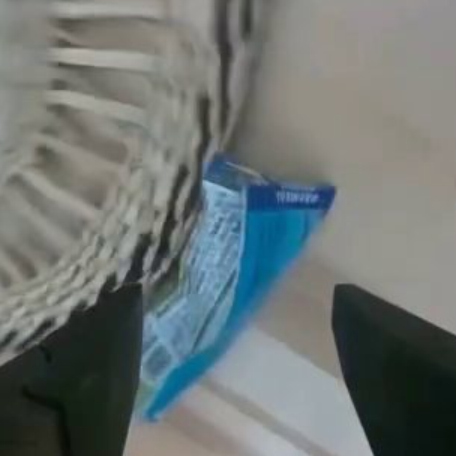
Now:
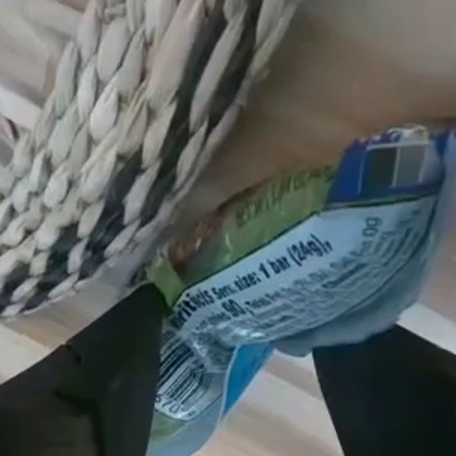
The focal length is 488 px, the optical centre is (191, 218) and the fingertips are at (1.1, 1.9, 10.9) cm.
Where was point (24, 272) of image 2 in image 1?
[83, 306]
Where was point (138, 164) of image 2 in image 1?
[150, 239]
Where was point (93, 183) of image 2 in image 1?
[126, 250]
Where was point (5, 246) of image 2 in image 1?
[73, 289]
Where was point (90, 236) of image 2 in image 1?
[123, 281]
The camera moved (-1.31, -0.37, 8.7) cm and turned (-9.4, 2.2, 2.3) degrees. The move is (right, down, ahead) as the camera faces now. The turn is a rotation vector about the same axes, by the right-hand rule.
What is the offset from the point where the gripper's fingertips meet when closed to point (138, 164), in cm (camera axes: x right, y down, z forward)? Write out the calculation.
In image 1: (150, 239)
Lens distortion: small
With the camera's turn undone = (150, 239) rotated by (9.4, -2.2, -2.3) degrees = (130, 161)
Shift in x = 130 − 138 = -8 px, too small to triangulate
Estimated depth ≈ 9.2 cm
Right of the camera = (x − centre x) × depth ÷ focal length = (138 − 191) × 9.2 ÷ 488 = -1.0 cm
Down from the camera = (y − centre y) × depth ÷ focal length = (164 − 218) × 9.2 ÷ 488 = -1.0 cm
Offset = (right, down, depth) − fingertips = (-1.0, -1.0, 9.2) − (1.1, 1.9, 10.9) = (-2.1, -2.9, -1.7) cm
Between the fingers? no
